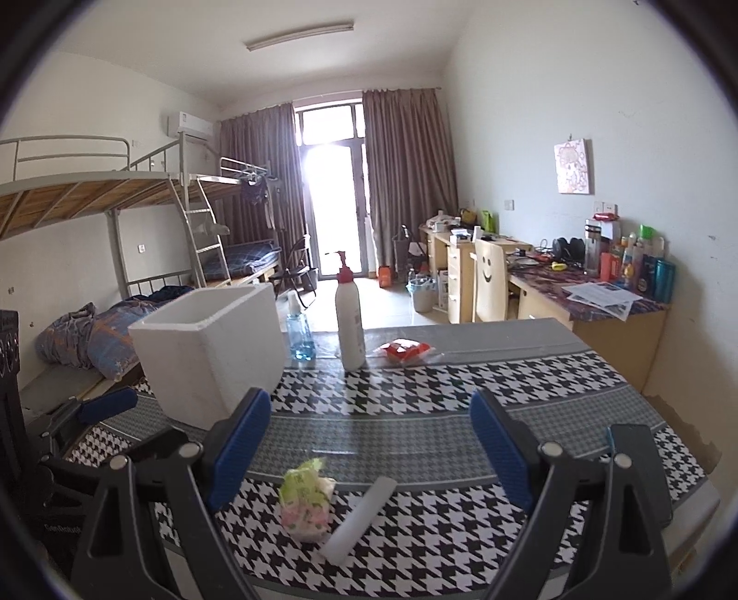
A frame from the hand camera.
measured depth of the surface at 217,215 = 354 cm
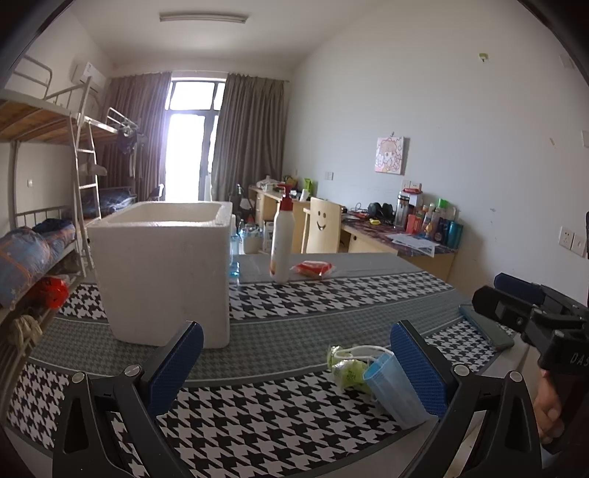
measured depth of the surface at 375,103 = 158 cm
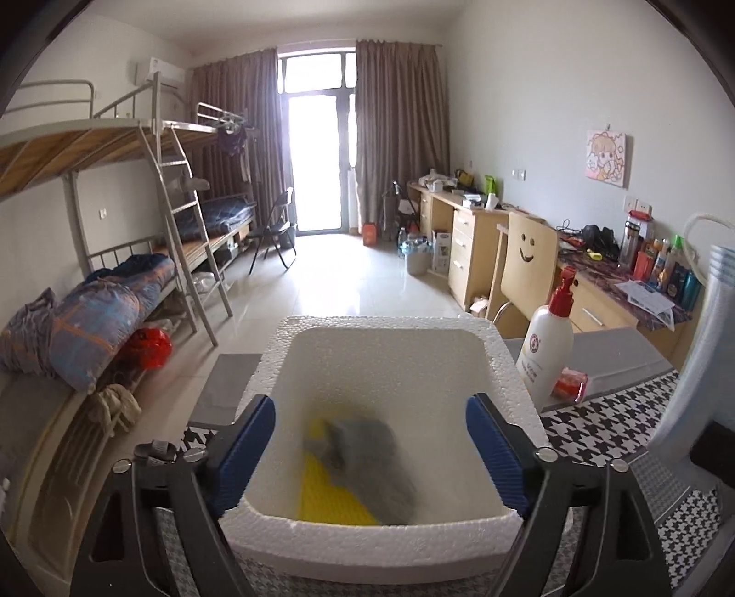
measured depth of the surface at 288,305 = 212 cm
